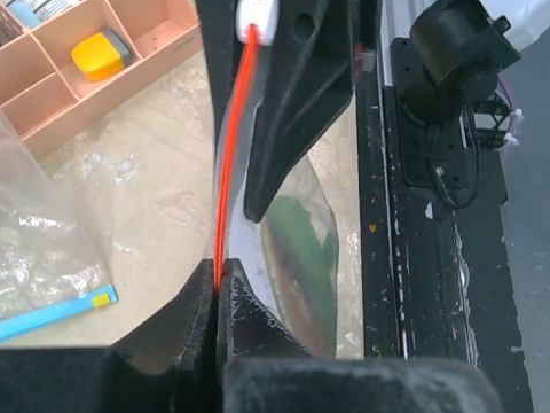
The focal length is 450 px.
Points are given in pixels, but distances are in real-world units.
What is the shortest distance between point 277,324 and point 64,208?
336mm

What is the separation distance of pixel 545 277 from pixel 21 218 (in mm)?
498

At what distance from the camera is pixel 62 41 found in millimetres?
430

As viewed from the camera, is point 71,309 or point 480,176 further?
point 480,176

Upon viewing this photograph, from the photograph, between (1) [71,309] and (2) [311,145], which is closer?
(2) [311,145]

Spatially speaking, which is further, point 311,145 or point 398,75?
point 398,75

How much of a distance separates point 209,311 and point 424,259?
1.283 ft

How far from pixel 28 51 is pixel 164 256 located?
235 millimetres

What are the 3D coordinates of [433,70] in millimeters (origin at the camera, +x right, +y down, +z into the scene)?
(145, -125, 414)

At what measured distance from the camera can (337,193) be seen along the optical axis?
1.557ft

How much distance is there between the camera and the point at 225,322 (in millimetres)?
92

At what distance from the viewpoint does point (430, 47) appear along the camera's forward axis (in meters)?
0.411

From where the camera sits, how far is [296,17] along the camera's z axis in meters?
0.157

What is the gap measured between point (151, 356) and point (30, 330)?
0.371 m

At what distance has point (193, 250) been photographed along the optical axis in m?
0.430

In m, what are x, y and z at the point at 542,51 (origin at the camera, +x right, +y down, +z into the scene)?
(0.339, -0.198, 0.579)

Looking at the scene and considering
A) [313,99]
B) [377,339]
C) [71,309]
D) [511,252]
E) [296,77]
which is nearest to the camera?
[296,77]

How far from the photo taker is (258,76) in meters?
0.172

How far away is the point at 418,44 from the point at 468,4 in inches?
2.08

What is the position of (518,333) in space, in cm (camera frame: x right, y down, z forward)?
(22.7, 11.8, 43.3)

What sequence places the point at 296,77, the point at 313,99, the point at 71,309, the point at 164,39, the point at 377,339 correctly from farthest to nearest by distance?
the point at 164,39
the point at 377,339
the point at 71,309
the point at 313,99
the point at 296,77

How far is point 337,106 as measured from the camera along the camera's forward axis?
0.691 ft

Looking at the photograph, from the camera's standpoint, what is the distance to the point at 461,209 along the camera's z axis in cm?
47.5
